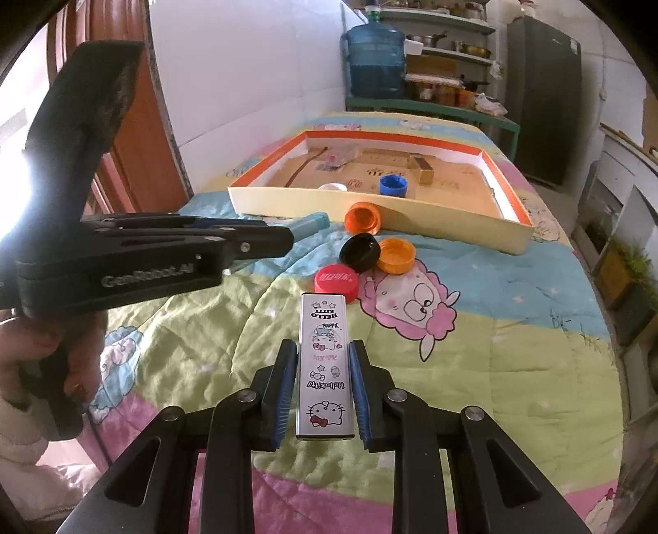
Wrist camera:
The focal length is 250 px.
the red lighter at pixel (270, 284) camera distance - No red lighter in this image.
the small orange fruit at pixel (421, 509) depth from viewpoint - Not in frame.
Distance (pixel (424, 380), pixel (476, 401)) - 0.034 metres.
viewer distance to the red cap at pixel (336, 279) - 0.166 metres.
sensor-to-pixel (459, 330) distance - 0.143 metres.
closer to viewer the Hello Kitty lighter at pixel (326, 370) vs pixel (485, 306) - The Hello Kitty lighter at pixel (326, 370).
